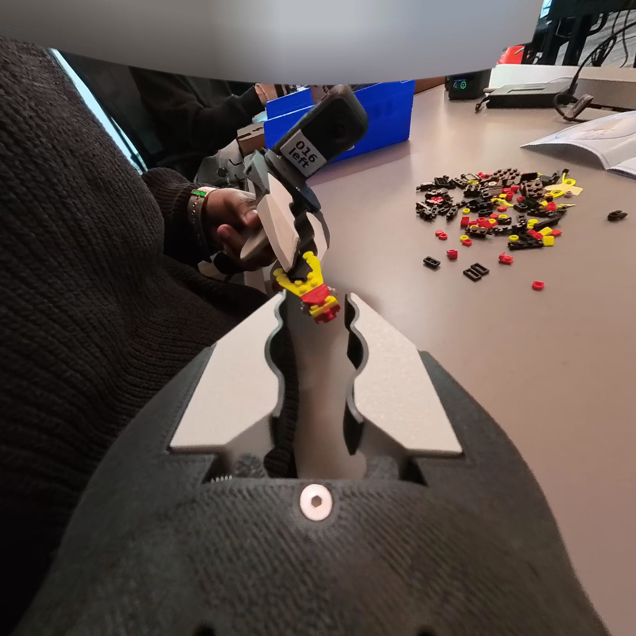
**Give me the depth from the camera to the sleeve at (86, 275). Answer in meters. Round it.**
0.13 m

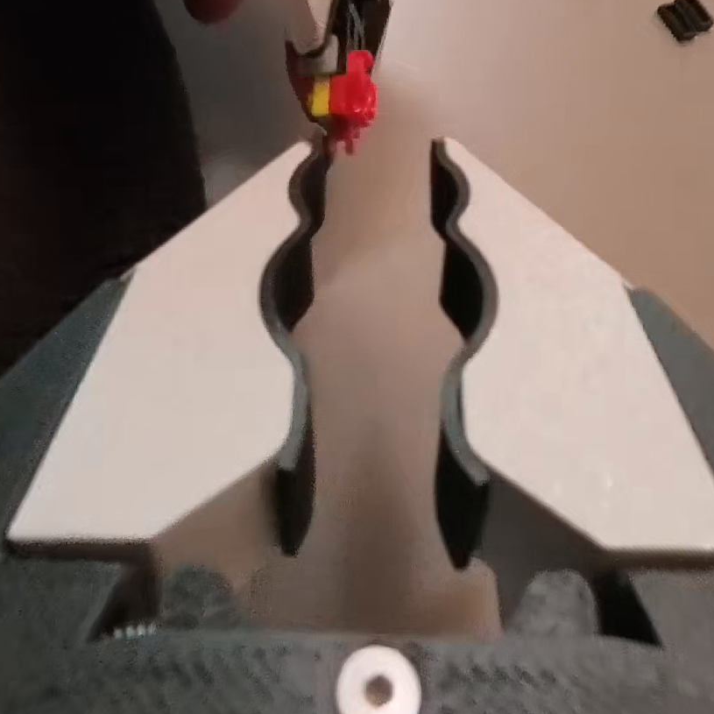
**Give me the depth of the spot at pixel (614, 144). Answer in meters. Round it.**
0.22 m

